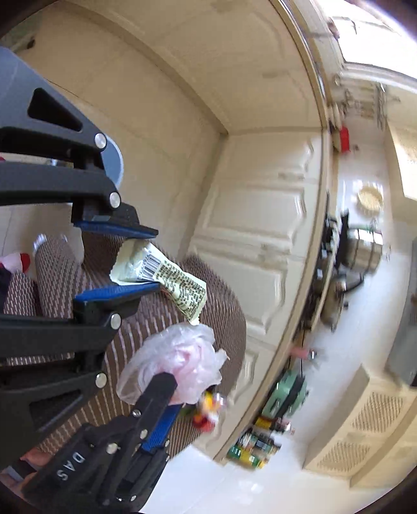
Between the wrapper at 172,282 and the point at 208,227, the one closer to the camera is the wrapper at 172,282.
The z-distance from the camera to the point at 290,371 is 97.0cm.
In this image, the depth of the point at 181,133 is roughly 100.8cm.
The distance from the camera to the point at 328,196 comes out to 81.2cm.
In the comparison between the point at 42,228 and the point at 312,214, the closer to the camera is the point at 42,228.
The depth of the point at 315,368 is 102.3cm.
